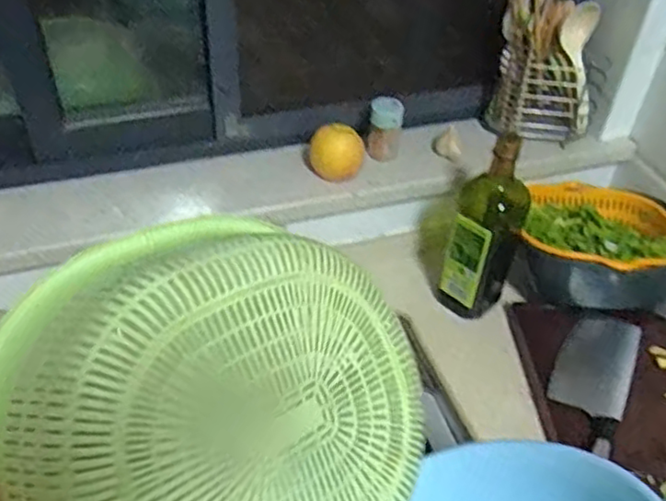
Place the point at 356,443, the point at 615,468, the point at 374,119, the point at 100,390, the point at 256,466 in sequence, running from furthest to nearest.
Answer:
the point at 374,119, the point at 615,468, the point at 356,443, the point at 256,466, the point at 100,390

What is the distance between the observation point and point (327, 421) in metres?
0.41

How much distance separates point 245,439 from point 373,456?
10.2 cm

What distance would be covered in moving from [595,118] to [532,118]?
0.09 meters

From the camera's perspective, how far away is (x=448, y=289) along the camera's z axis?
35.67 inches

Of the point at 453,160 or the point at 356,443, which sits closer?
the point at 356,443

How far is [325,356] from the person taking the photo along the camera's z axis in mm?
422

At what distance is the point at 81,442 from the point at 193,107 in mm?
624

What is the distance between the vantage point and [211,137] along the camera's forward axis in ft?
2.96

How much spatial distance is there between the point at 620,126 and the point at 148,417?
2.882ft

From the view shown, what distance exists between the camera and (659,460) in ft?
2.40

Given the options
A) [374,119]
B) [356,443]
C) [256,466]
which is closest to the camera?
[256,466]

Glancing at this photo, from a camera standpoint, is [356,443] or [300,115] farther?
[300,115]

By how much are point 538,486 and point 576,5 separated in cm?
66.8

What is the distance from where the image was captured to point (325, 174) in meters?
0.89

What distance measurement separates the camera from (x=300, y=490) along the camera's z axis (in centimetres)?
39.4

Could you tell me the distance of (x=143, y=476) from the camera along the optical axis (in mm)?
341

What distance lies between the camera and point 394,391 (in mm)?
458

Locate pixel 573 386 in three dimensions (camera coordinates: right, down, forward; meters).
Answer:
(0.345, 0.195, 0.929)

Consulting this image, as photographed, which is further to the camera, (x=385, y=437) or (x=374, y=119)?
(x=374, y=119)

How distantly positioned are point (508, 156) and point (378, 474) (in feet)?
1.51

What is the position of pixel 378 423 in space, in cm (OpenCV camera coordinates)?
(3.1, 11.8, 44.2)

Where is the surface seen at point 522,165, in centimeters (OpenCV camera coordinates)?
(29.8, -13.3, 101.5)
